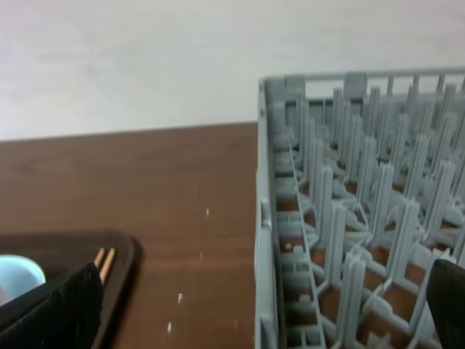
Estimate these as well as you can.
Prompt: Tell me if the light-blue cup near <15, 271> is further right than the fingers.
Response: no

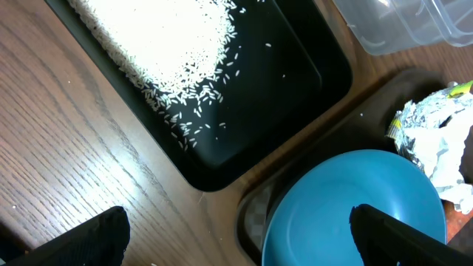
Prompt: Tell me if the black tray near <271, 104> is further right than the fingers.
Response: yes

